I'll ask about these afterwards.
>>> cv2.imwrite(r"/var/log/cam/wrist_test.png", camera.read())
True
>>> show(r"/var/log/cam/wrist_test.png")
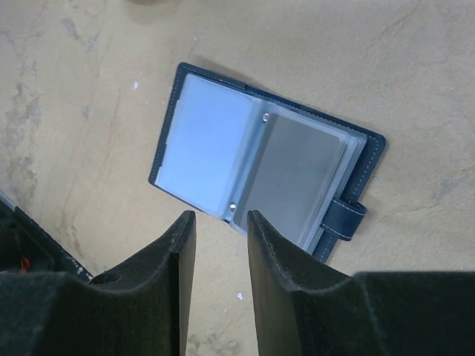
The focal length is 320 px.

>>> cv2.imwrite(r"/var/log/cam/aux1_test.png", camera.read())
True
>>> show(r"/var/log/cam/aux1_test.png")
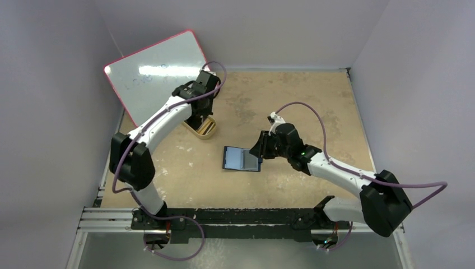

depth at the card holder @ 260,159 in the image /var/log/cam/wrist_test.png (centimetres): 22.1
